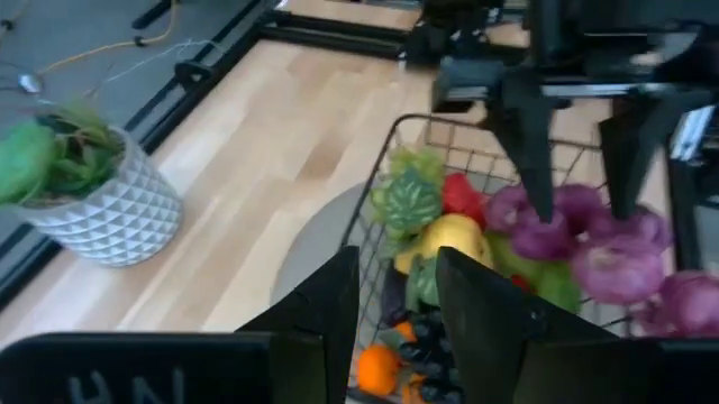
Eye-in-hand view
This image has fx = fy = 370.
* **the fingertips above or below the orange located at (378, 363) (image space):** Above.
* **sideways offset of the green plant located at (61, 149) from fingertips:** Left: 31.9 cm.
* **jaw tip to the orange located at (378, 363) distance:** 26.6 cm.
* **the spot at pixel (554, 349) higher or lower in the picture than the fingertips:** Lower.
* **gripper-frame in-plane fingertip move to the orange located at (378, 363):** Right: 0.3 cm, then down: 20.1 cm.
